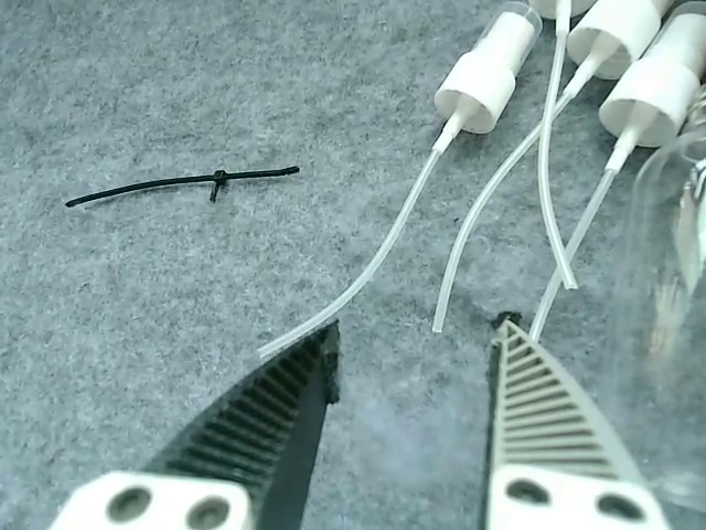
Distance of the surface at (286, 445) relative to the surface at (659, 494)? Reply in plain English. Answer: Straight line: 4.5in.
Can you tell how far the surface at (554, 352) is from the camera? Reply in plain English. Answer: 6.2in or so.
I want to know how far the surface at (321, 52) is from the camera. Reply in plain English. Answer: Around 8.2in.
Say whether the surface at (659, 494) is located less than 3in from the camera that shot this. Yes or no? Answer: no
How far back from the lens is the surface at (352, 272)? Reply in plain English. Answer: It's roughly 7.1in from the lens.
